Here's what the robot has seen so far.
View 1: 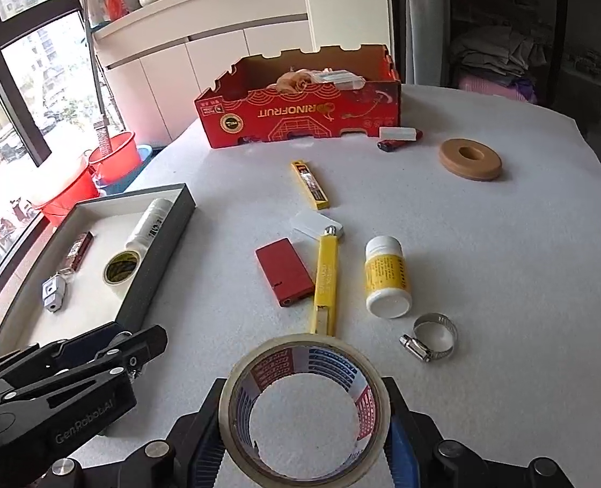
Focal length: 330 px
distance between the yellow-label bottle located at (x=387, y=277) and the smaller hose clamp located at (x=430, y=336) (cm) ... 6
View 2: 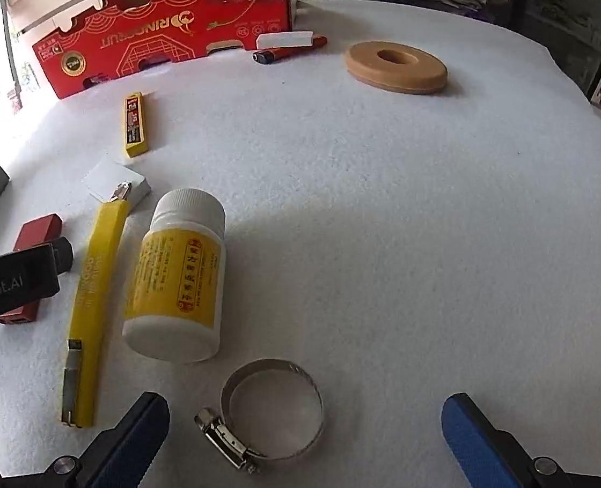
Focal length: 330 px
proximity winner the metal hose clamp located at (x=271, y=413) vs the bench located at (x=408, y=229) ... metal hose clamp
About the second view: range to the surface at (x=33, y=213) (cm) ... 18
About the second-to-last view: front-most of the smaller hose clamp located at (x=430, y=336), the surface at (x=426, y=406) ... surface at (x=426, y=406)
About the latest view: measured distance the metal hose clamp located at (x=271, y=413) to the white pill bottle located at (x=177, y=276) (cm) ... 6
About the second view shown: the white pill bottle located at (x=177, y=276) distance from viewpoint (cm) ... 10
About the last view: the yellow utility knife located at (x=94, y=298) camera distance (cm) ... 12
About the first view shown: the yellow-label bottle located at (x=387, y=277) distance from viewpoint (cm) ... 24
